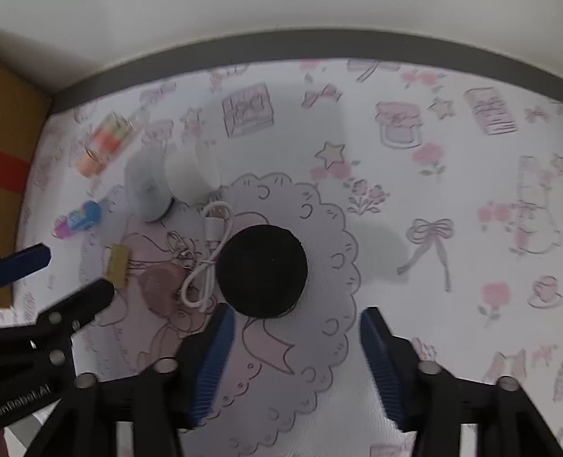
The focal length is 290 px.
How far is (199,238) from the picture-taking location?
0.200m

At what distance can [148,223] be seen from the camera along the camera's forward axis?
0.206 metres

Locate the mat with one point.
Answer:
(502, 247)

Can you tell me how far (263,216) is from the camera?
0.201m

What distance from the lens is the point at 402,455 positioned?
14.3 centimetres

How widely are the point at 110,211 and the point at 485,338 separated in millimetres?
324

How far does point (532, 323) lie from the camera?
0.521 ft

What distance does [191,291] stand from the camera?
7.38 inches

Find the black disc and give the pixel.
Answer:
(262, 270)

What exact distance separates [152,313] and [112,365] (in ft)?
0.195

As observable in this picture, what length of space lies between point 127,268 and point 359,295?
0.173 m

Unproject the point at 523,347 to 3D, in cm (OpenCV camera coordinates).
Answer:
(19.7, 9.3, 15.4)

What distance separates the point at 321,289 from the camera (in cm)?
18.4

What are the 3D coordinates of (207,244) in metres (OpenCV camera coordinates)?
(-0.053, 0.011, 0.197)

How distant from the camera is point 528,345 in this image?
15.3 cm
